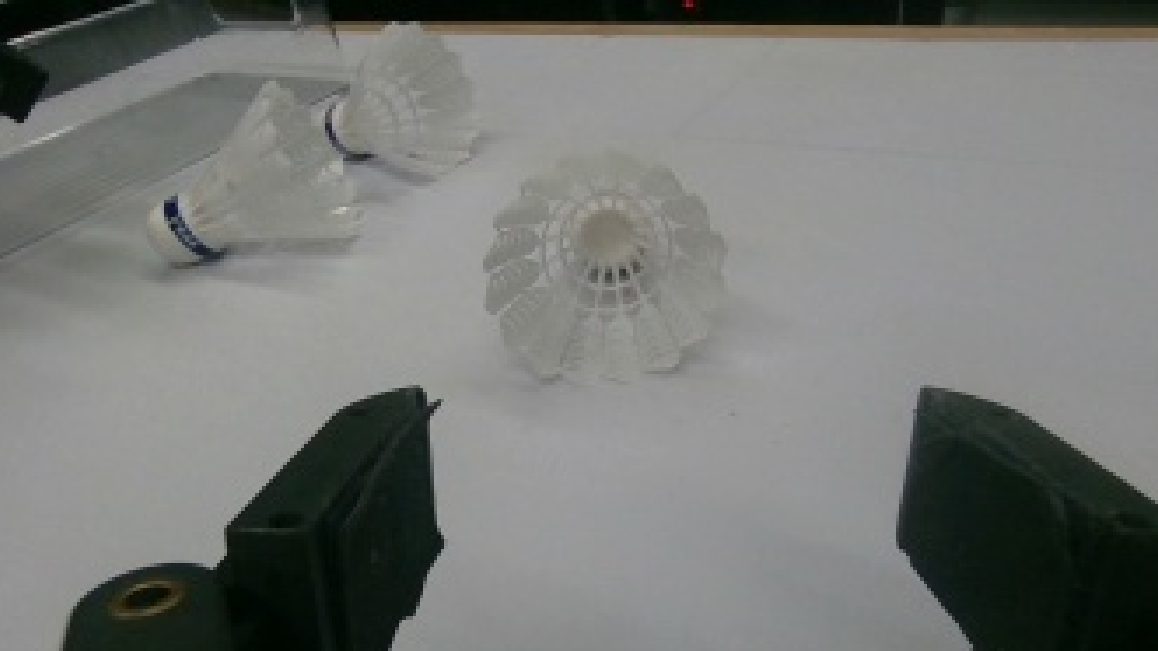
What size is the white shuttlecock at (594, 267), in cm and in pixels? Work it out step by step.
True size ≈ 6.4 cm
Endpoints: (484, 267), (718, 267)
Size in pixels = 718 - 484 = 234 px
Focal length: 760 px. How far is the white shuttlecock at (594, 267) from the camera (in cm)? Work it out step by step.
Distance = focal length × true size / size in pixels = 760 × 6.4 / 234 = 20.8 cm
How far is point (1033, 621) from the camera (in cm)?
7.7
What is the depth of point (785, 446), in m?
0.188
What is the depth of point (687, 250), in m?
0.207
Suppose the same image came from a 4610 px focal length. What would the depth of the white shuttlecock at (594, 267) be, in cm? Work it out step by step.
Distance = focal length × true size / size in pixels = 4610 × 6.4 / 234 = 126.1 cm
